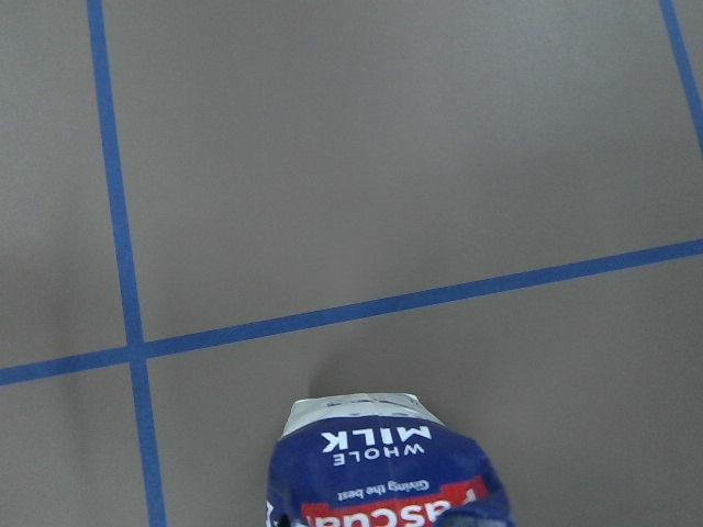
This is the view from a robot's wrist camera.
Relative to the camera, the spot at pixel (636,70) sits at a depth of 14.3 in.
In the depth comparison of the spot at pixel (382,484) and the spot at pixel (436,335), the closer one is the spot at pixel (382,484).
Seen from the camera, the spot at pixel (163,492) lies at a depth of 12.0 in.
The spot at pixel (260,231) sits 13.0 in from the camera.
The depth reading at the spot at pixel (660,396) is 13.1 in.
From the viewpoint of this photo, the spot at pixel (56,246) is 12.7 in away.
